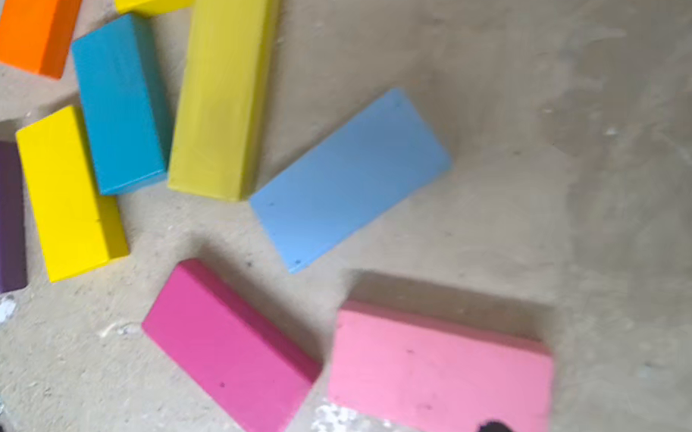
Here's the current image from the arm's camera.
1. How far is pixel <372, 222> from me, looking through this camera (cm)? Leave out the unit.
18.2
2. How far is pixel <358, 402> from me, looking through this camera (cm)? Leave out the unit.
17.0
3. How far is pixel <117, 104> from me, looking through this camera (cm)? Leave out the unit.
17.8
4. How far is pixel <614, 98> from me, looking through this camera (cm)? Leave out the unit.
17.0
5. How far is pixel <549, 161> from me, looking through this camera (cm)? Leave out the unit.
17.3
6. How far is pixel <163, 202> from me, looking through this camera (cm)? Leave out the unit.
19.3
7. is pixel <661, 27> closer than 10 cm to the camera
No
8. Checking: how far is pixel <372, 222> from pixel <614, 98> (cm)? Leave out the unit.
7.8
